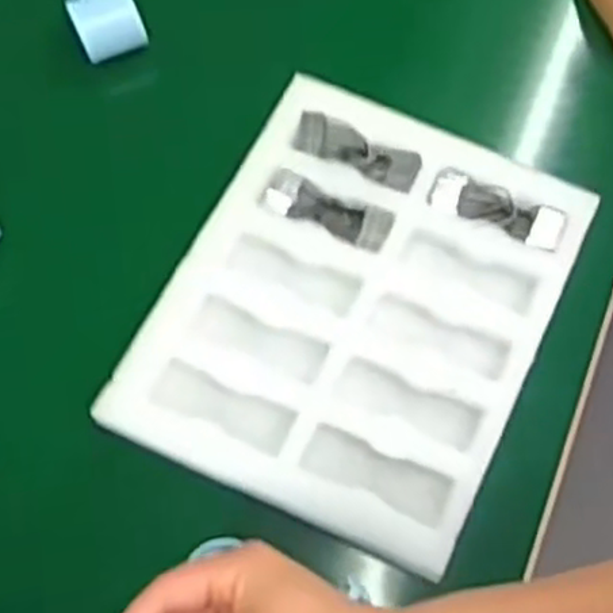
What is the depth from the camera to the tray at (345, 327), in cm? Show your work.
Opposite edges: (419, 120), (261, 502)
True size parallel to the image plane ≈ 31.8 cm
Apparent size = √((419 − 261)² + (502 − 120)²) = 413 px
Focal length ≈ 910 px
Distance from the camera = focal length × true size ÷ apparent size = 910 × 31.8 ÷ 413 = 70.1 cm
